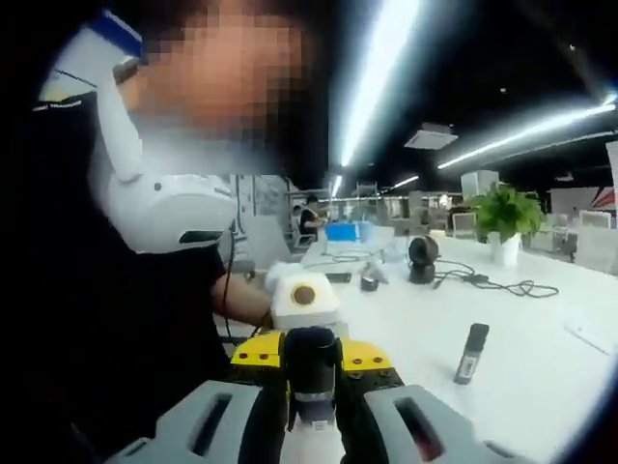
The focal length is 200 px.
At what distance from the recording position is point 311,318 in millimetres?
218

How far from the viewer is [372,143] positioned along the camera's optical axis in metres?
4.096

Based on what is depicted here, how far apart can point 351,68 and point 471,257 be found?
2.345 meters

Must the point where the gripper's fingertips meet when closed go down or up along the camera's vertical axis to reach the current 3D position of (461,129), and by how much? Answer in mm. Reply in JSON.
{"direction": "up", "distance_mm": 2086}

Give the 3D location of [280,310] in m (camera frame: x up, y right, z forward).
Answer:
(-0.080, -0.042, 0.213)

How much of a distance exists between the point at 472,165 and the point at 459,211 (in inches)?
76.27

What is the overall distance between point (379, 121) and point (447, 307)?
11.989 feet

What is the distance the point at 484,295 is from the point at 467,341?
0.332m

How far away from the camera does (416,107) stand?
8.225 ft

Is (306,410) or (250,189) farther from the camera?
(250,189)

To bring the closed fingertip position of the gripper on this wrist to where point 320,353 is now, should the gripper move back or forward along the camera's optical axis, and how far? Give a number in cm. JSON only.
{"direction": "back", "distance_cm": 4.0}

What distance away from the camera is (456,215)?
2.913 metres

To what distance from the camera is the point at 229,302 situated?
35.5cm

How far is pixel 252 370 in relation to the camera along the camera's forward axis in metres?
0.066

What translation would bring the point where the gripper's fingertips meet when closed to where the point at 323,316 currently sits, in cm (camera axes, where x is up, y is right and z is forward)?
(-3.4, -0.5, 9.4)

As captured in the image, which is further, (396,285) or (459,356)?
(396,285)

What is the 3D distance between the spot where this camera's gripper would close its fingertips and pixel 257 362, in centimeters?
6.6

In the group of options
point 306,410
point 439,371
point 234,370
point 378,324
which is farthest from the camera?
point 378,324

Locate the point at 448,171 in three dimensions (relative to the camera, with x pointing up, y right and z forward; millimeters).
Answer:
(1727, 3386, 4345)

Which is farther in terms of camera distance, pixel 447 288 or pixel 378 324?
pixel 447 288

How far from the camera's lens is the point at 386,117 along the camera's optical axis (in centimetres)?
297.4

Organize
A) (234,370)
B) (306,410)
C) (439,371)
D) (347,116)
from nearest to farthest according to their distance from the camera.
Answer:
(234,370) → (306,410) → (439,371) → (347,116)

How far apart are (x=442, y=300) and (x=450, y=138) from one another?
3.948 meters

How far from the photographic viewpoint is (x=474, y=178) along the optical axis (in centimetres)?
355.8

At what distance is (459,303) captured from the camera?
14.82 inches

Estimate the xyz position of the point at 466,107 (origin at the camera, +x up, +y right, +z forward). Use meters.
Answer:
(2.038, 2.325, 2.066)

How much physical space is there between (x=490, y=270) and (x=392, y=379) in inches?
29.79
